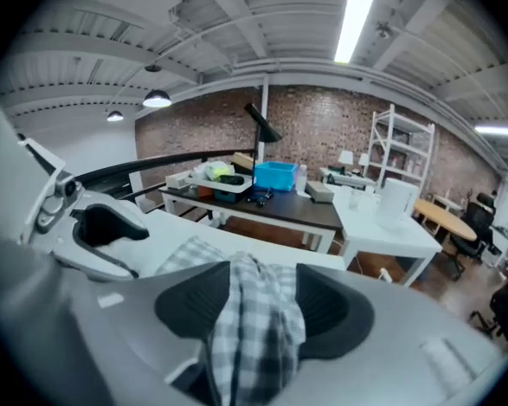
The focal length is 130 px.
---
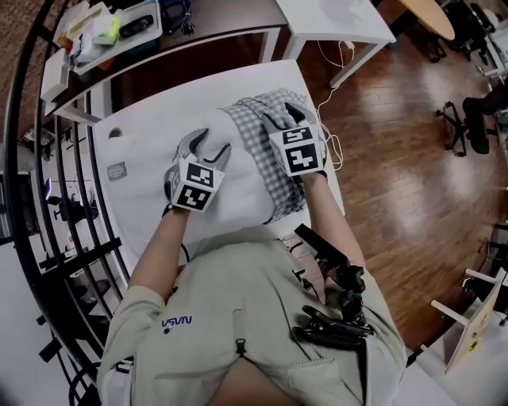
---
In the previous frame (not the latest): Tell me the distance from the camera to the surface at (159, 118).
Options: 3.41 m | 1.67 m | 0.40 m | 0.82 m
3.41 m
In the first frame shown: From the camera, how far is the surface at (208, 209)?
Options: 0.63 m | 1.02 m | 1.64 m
1.64 m
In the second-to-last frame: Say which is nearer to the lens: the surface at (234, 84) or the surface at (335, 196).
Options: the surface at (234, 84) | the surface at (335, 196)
the surface at (335, 196)
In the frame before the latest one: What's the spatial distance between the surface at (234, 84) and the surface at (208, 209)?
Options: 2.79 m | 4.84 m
2.79 m
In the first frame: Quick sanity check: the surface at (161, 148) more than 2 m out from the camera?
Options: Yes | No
Yes
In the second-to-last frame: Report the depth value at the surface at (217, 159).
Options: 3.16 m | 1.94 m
3.16 m
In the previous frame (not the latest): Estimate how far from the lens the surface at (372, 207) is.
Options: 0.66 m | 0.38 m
0.66 m
